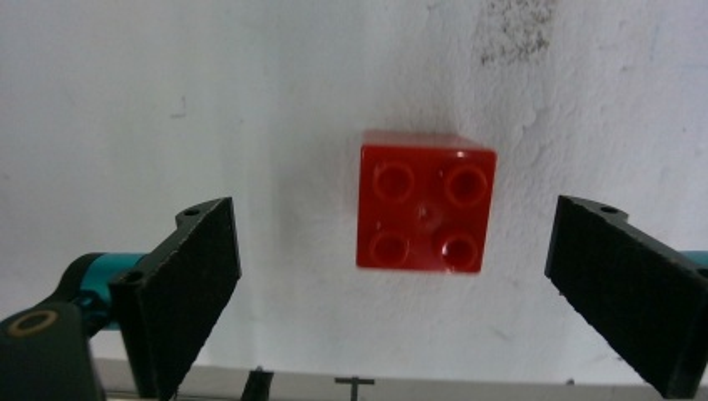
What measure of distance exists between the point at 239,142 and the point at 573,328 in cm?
14.6

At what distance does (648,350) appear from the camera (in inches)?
2.62

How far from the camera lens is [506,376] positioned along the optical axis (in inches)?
5.88

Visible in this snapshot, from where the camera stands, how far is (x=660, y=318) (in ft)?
0.210

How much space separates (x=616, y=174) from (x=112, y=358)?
20.8cm

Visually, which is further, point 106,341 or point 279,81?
point 106,341

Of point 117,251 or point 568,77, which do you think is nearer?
point 568,77

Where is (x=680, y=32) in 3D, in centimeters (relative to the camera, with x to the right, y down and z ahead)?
(10.3, -5.3, 11.4)

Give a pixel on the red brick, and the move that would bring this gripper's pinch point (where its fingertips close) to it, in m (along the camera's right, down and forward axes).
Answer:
[426, 201], offset (0.008, -0.006, -0.028)

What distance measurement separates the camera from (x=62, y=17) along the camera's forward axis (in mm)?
116

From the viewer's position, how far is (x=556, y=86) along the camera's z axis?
4.67 inches

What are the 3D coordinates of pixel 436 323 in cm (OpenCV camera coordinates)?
(3.3, 4.9, 14.4)

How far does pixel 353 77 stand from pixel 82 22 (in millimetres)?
89

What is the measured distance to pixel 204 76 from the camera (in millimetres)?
120

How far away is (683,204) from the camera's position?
12.8cm

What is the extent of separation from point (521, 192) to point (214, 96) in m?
0.112

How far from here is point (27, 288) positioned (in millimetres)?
145
